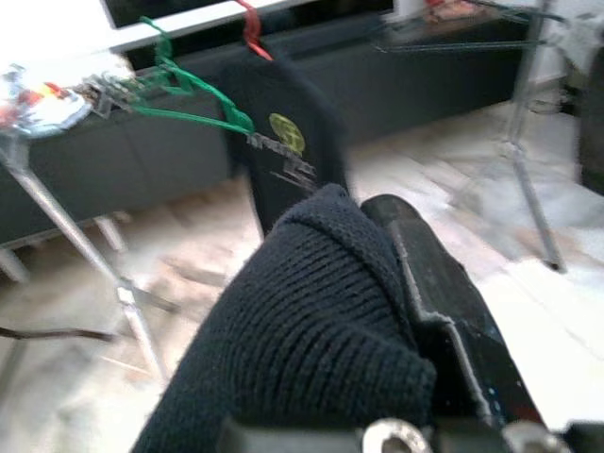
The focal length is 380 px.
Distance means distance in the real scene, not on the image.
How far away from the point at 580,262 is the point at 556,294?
0.635ft

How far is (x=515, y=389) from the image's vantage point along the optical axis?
0.240ft

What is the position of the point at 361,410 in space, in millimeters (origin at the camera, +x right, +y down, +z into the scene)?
(11, 35, 72)

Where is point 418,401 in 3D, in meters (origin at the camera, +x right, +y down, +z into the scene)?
(0.022, 0.033, 0.071)

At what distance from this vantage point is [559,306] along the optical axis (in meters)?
1.045

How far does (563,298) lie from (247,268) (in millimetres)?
1252

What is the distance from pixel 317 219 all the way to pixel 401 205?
0.035 meters

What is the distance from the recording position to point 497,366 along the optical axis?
0.077 meters

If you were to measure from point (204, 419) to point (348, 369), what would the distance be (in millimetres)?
30

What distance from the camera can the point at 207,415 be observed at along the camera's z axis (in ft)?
0.243

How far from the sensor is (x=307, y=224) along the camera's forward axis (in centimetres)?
6.8

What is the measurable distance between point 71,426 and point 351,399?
1258 millimetres

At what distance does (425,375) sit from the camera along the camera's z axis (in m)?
0.073

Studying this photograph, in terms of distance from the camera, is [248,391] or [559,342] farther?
[559,342]

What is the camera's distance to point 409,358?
7.4cm

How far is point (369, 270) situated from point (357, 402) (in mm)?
25

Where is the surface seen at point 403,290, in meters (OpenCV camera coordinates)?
(0.019, 0.013, 0.073)

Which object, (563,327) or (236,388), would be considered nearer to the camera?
(236,388)

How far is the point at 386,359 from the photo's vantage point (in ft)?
0.242

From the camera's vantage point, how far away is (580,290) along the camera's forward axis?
1091 mm
